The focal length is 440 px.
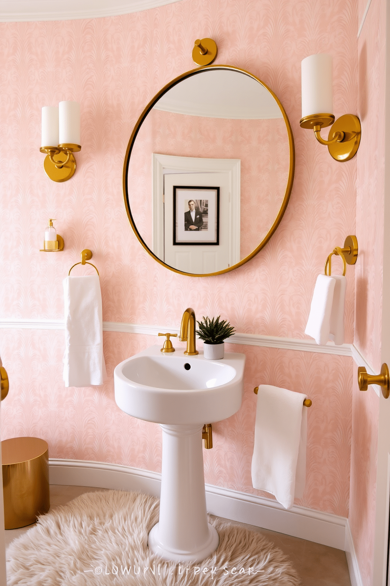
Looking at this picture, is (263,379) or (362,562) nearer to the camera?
(362,562)

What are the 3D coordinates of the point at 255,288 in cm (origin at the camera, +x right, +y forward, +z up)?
(27, 194, 2)

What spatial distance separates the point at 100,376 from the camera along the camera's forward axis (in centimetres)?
220

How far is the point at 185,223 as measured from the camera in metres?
1.98

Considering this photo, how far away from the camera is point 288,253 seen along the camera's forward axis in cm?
186

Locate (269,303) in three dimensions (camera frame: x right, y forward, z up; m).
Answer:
(0.32, 1.92, -0.05)

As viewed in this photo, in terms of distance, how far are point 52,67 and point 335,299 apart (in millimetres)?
1797

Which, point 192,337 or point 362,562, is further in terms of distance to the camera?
point 192,337

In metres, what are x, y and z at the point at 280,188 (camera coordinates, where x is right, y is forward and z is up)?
(0.35, 1.83, 0.43)

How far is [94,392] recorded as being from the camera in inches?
91.4

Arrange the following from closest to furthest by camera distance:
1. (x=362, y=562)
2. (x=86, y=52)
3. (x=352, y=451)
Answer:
(x=362, y=562) < (x=352, y=451) < (x=86, y=52)

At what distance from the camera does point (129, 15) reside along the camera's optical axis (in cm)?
209

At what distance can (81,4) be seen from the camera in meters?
2.10

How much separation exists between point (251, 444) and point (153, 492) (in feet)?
2.00

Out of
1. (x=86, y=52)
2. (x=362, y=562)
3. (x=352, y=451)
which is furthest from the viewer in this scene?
(x=86, y=52)

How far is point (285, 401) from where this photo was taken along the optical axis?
178 centimetres

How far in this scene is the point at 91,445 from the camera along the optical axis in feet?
7.73

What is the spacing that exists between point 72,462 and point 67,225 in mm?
1268

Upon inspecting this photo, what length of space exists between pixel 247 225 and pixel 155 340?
72cm

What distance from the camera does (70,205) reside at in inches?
89.0

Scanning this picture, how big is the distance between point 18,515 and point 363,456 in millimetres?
1527

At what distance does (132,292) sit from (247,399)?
2.49 ft
